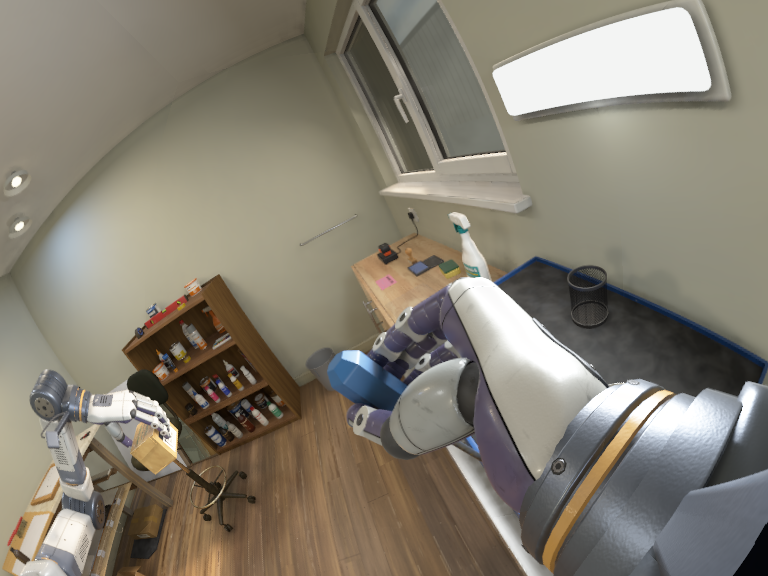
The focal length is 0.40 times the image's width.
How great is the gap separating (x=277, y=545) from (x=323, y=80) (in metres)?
2.949

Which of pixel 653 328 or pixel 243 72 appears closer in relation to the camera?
pixel 653 328

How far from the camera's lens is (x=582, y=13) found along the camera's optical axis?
268 mm

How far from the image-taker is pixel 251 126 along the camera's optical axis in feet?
5.768

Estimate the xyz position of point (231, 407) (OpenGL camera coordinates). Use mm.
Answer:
(-1278, -1001, -2194)

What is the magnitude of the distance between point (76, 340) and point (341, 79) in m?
3.161

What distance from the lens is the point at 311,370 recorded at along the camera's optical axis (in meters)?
2.153

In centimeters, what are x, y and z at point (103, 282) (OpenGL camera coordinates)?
(-228.3, 4.5, -173.0)

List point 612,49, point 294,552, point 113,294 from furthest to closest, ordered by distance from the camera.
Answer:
point 113,294
point 294,552
point 612,49

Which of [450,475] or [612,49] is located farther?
[450,475]

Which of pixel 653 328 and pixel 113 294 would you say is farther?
pixel 113 294

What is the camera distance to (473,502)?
1.090 meters

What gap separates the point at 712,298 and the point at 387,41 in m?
1.403

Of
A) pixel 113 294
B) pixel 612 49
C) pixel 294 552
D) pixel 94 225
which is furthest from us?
pixel 113 294

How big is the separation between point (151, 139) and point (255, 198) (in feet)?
3.191

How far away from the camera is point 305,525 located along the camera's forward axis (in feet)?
4.145

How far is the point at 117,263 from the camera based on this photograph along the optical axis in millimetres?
1735

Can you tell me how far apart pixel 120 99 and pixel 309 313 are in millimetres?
2044

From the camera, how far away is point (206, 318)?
2063 mm

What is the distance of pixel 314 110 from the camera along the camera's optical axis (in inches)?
72.40

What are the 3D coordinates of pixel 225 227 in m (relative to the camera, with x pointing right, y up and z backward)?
(-1.126, 0.430, -1.932)

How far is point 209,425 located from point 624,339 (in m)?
2.653

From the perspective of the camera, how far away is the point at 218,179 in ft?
5.945
